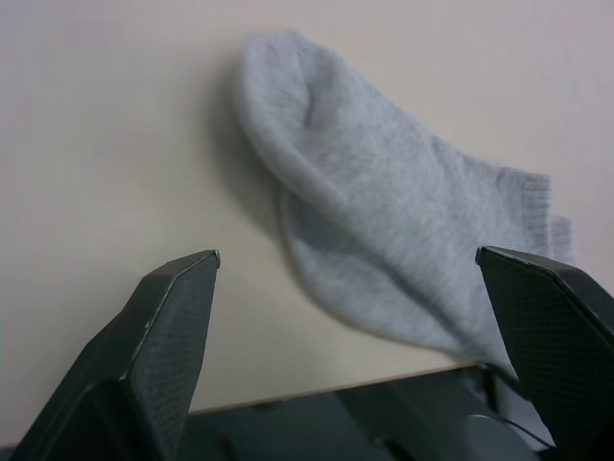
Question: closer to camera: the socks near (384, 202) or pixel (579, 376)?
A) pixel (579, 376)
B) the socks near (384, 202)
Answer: A)

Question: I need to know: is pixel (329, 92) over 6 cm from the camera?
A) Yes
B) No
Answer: A)

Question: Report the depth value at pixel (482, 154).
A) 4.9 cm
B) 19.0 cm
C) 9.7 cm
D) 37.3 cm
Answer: B)

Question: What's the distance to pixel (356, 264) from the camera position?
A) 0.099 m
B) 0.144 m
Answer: B)

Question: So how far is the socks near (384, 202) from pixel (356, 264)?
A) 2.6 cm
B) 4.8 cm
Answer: A)

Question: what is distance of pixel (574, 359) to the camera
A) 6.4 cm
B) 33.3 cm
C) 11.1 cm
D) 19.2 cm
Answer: A)

